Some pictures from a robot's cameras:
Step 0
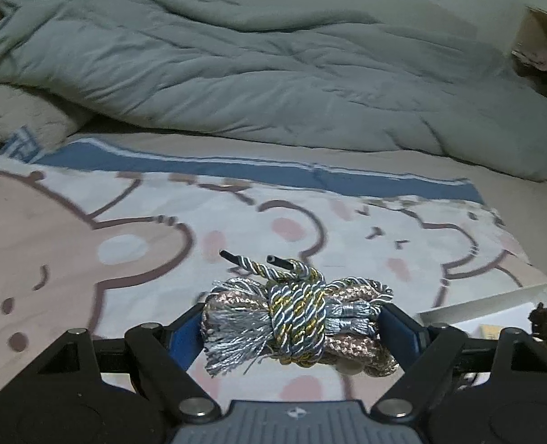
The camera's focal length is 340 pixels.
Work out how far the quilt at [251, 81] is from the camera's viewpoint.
25.2 inches
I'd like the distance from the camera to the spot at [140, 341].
3.5 inches
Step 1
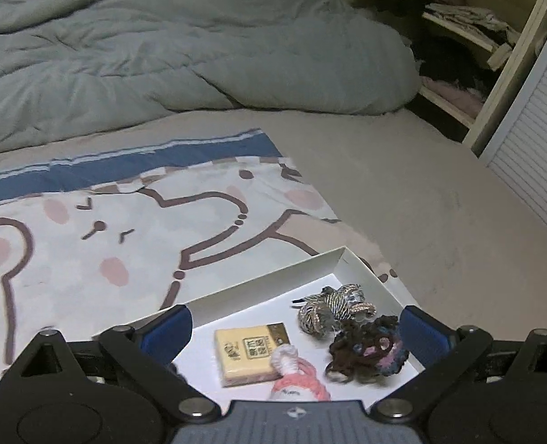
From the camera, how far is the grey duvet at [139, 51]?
23.2 inches
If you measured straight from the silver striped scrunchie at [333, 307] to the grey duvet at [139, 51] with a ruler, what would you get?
24.0 inches
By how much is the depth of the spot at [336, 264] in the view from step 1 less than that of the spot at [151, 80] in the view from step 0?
4.6 inches
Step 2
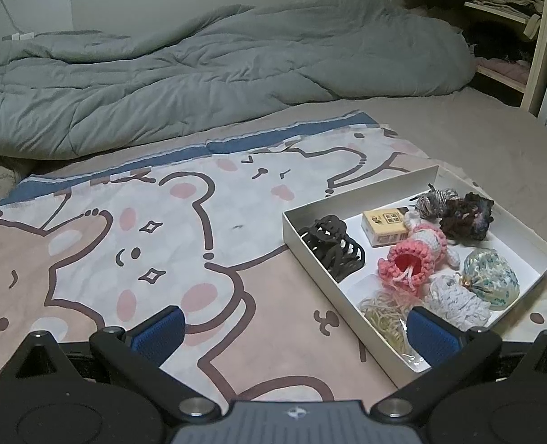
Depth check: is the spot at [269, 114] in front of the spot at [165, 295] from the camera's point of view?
no
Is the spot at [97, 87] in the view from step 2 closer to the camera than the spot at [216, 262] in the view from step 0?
no
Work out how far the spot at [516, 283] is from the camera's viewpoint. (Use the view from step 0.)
18.5 inches
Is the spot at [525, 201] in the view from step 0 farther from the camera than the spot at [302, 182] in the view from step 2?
yes
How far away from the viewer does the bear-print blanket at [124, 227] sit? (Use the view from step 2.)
19.4 inches
